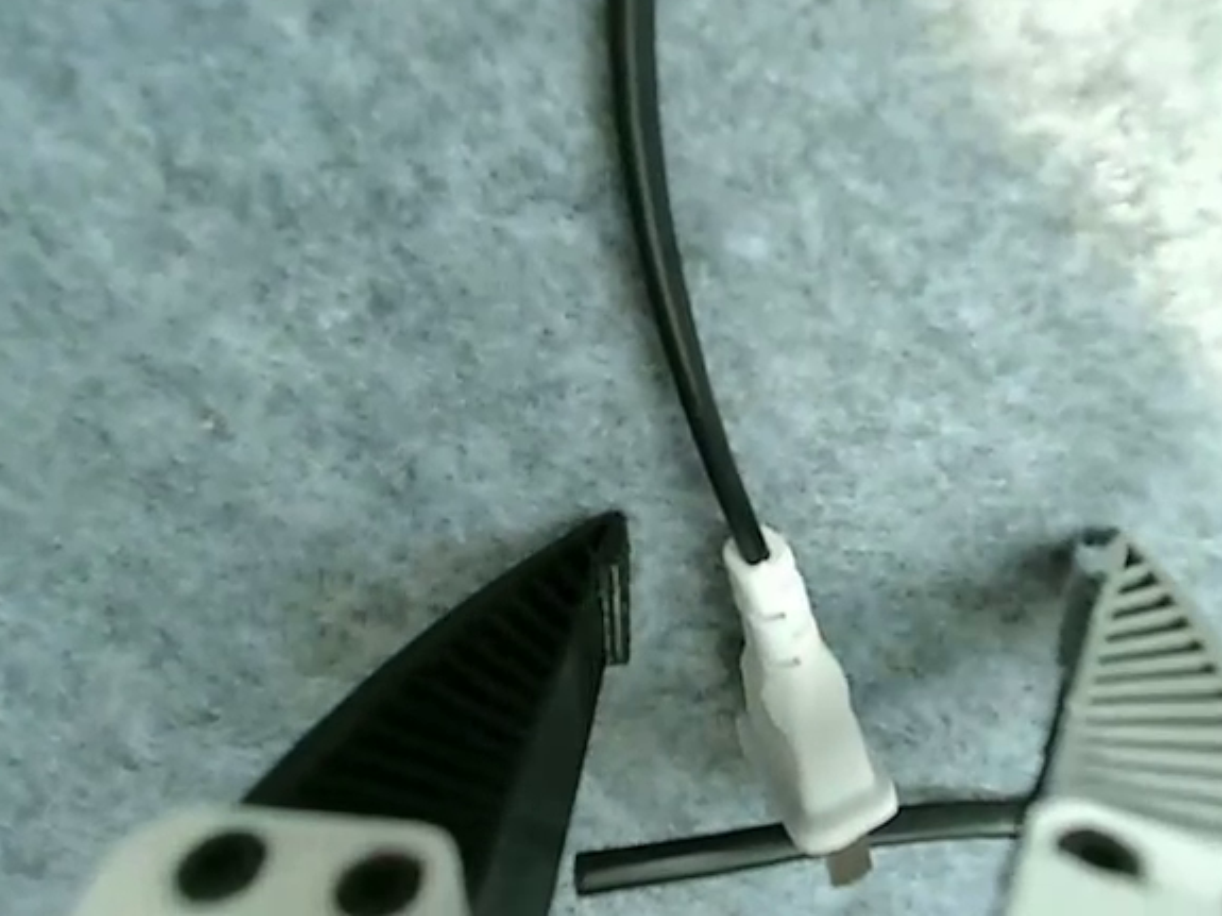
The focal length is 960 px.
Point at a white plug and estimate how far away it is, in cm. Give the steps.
Position in the image: (800, 693)
Opposite edges: (722, 546), (851, 842)
Span in the image = √((851 − 722)² + (842 − 546)²) = 323 px
Physical span ≈ 4.0 cm
Distance from the camera = focal length × physical span / span in the image = 960 × 4.0 / 323 = 11.9 cm
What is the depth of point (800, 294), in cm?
10.0
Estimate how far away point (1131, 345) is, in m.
0.100
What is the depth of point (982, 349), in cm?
10.2
